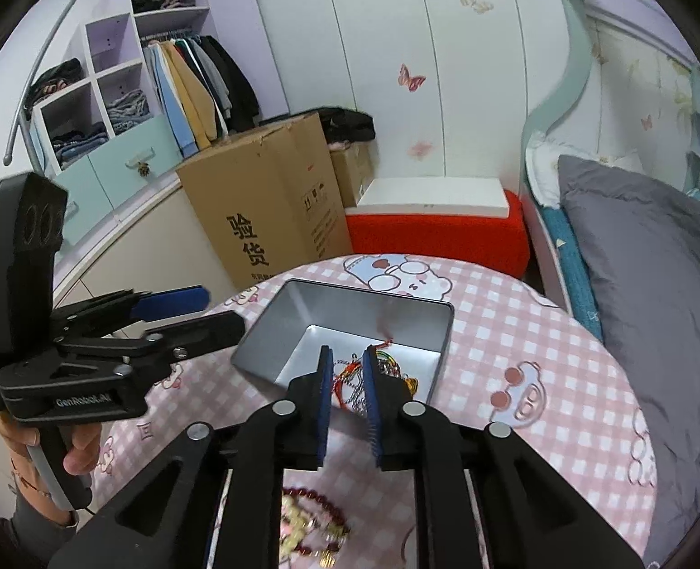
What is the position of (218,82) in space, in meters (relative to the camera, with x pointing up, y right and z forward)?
(0.880, -0.565, 0.880)

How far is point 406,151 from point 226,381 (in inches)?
49.33

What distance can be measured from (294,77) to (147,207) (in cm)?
89.7

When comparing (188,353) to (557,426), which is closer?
(188,353)

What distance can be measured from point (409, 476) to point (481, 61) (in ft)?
4.298

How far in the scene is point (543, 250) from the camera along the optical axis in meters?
0.787

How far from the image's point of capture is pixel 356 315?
0.237 meters

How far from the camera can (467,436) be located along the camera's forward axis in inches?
2.73

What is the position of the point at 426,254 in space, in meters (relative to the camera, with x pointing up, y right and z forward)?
(0.123, 0.319, 1.131)

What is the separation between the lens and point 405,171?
1270 mm

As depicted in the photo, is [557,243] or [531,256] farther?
[531,256]

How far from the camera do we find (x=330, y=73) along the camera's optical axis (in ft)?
3.303

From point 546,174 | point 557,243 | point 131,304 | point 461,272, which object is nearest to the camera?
point 131,304

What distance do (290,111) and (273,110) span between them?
0.091 metres

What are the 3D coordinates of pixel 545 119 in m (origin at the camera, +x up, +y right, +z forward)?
(0.699, 0.832, 0.814)

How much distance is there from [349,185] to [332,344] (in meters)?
0.933

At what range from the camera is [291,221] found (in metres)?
0.796

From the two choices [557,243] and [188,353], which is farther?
[557,243]

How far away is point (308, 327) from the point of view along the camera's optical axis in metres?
0.277

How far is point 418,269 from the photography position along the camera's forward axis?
30.6 cm

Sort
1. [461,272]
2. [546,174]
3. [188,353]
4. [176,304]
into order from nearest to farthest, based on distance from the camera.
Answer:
[188,353] → [176,304] → [461,272] → [546,174]

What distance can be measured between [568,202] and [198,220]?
1.337 metres

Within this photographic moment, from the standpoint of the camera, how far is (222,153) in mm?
670
